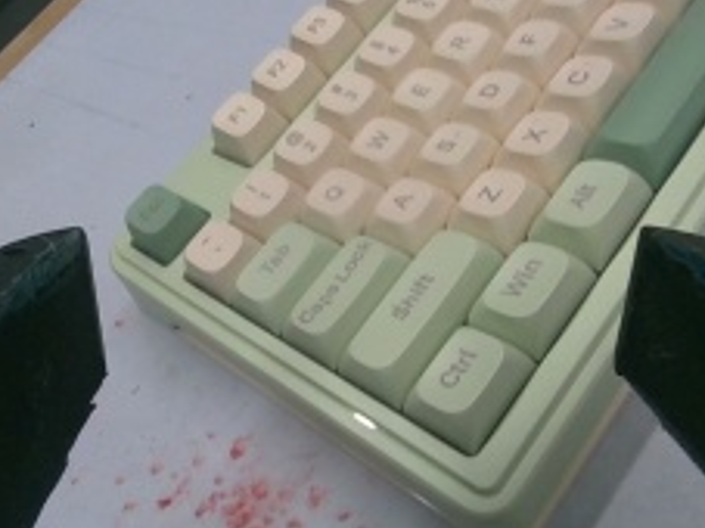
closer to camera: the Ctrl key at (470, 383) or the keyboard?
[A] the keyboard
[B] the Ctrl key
[B]
